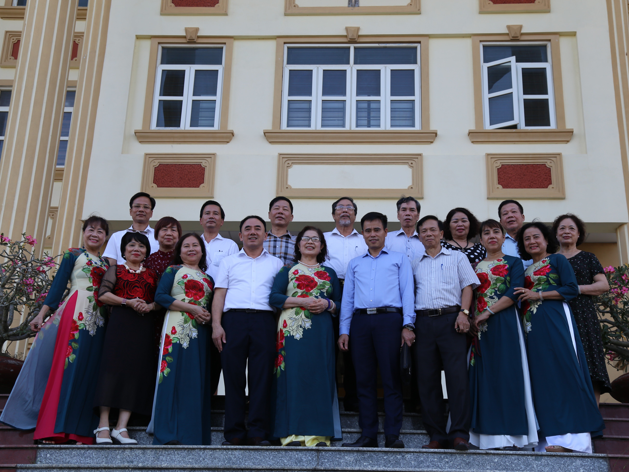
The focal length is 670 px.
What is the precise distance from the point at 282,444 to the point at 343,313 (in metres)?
0.95

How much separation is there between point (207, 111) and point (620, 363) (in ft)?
20.0

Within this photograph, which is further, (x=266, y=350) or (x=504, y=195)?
(x=504, y=195)

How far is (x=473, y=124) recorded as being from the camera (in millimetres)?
8912

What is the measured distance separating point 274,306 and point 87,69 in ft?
20.6

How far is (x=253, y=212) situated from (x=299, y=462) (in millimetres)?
5178

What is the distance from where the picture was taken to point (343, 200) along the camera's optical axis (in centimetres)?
542

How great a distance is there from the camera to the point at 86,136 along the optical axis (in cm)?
902

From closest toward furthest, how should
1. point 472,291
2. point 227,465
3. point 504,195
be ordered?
1. point 227,465
2. point 472,291
3. point 504,195

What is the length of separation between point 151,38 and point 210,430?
6770mm

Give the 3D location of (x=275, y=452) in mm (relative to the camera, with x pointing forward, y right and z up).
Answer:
(3905, -230, -1266)

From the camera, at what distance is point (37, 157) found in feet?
26.2

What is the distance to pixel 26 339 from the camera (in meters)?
7.75

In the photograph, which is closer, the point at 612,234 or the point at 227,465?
the point at 227,465

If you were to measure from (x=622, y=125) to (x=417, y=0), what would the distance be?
10.7 ft

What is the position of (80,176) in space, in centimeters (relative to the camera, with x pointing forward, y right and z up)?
(883, -309, 79)

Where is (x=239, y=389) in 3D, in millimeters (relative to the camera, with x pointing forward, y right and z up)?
(4338, -490, -999)

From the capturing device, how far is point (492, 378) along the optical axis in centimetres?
430

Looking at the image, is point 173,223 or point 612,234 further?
point 612,234

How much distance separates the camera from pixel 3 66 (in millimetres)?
10640

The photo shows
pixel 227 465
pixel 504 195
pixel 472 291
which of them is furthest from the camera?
pixel 504 195

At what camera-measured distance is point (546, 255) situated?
15.3ft

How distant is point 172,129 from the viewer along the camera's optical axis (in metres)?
9.08
